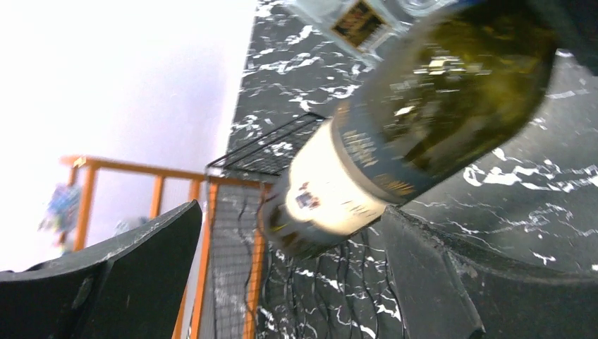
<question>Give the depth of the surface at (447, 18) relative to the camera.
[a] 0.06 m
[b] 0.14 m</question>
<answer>[b] 0.14 m</answer>
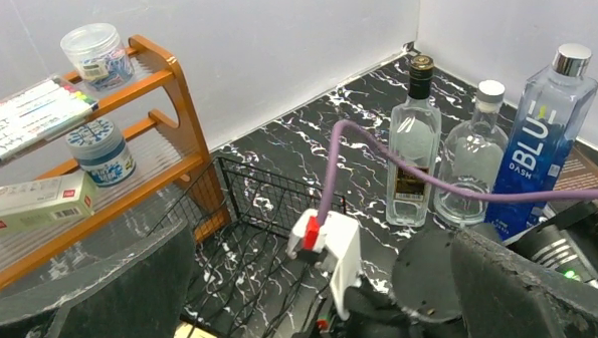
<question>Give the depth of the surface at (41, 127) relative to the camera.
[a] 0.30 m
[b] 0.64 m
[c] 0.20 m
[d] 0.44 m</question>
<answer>[d] 0.44 m</answer>
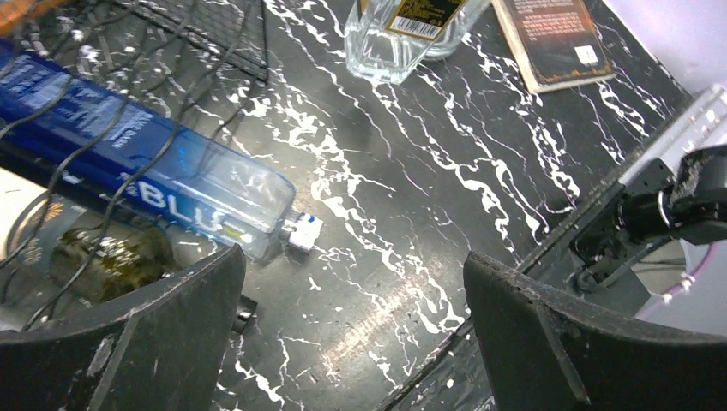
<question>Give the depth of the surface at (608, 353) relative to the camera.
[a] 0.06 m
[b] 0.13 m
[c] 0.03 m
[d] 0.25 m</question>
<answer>[a] 0.06 m</answer>
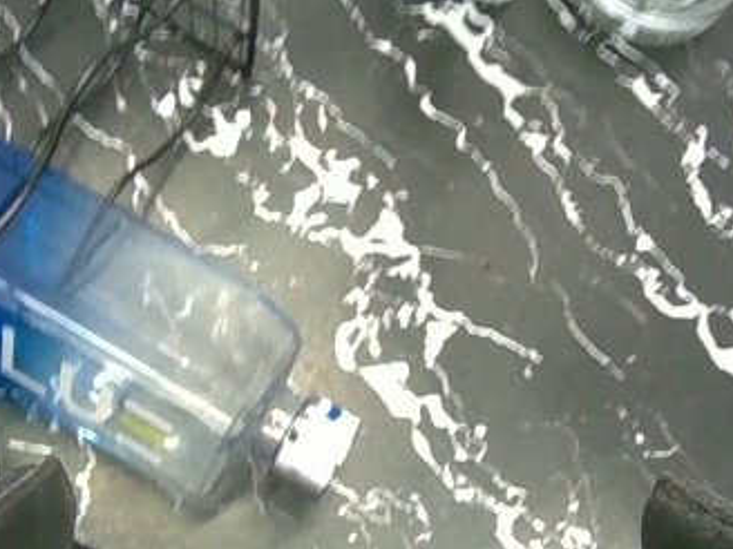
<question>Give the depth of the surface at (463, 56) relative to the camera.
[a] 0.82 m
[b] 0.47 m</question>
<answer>[b] 0.47 m</answer>
